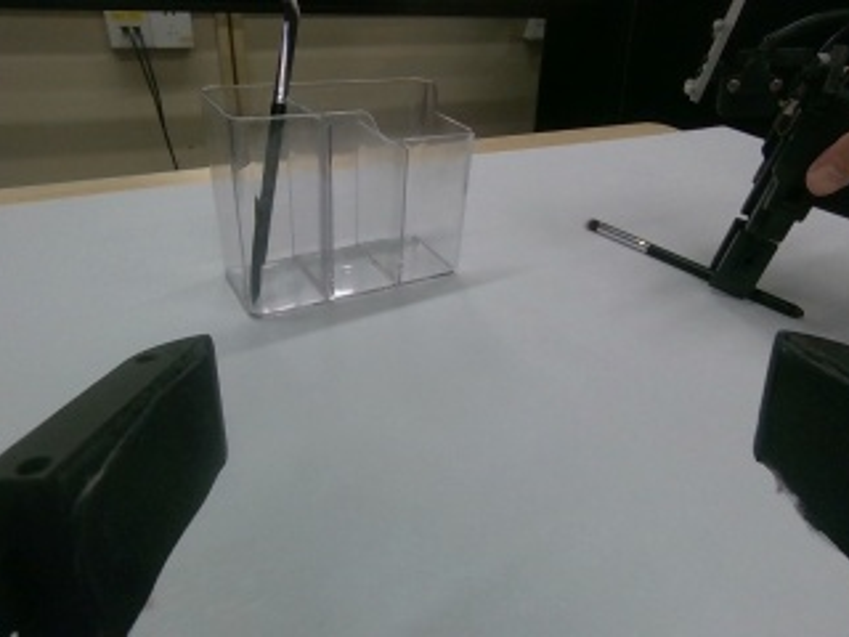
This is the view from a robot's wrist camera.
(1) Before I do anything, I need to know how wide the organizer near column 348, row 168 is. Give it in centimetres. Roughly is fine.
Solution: roughly 13 centimetres
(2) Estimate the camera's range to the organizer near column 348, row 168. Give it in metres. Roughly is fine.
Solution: roughly 0.27 metres
